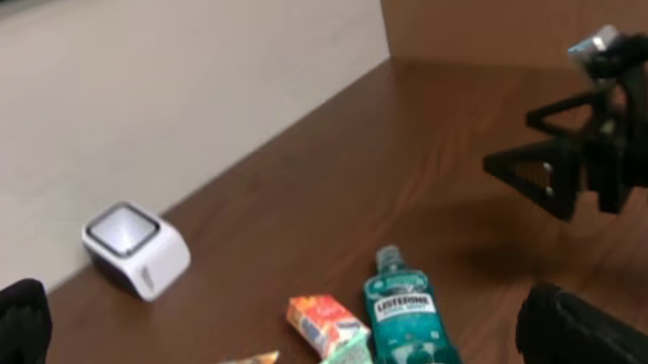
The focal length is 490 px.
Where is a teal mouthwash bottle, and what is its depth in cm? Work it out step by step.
Pixel: (416, 354)
Endpoints: (374, 338), (437, 312)
Apparent span = √((437 - 374)² + (338 - 312)²) = 68 px
Real span ≈ 6.6 cm
Distance = focal length · real span / apparent span = 490 · 6.6 / 68 = 47.6 cm
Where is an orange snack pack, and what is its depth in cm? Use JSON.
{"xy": [328, 325], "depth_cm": 48.4}
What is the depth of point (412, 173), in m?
0.749
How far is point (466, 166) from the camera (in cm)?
73.4
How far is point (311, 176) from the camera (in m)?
0.808
